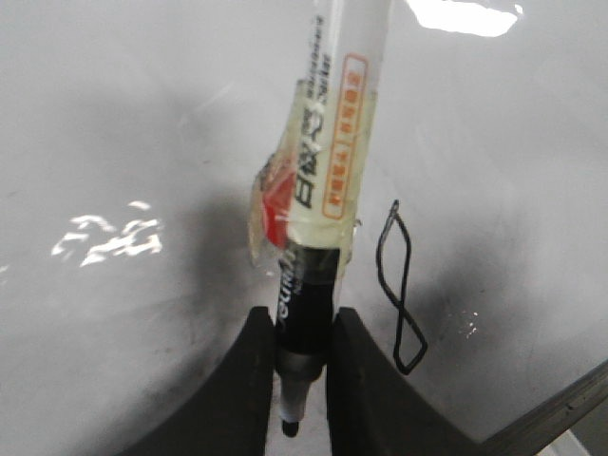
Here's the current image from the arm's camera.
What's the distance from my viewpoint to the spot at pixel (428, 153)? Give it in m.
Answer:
0.193
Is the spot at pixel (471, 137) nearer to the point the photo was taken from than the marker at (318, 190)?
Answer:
No.
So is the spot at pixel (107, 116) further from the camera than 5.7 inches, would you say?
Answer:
No.
